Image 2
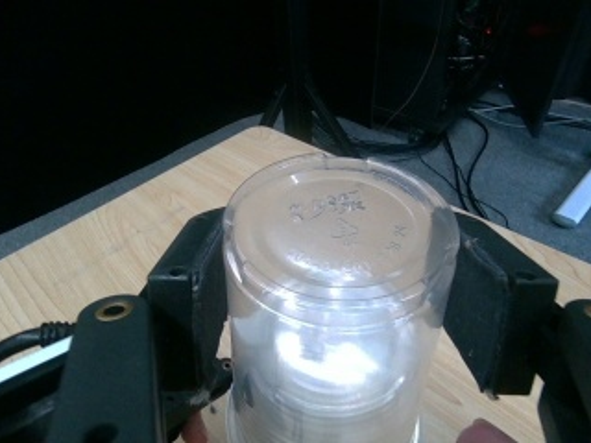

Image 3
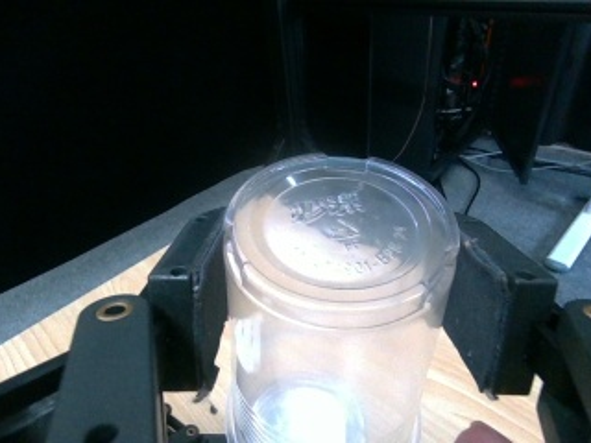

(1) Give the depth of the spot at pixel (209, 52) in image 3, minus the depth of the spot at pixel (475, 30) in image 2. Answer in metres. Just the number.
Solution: -0.29
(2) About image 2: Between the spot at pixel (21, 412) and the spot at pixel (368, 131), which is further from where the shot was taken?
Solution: spot at pixel (368, 131)
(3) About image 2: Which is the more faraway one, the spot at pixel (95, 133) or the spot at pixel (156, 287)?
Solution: spot at pixel (95, 133)
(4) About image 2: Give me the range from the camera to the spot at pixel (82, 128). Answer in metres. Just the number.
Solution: 1.20
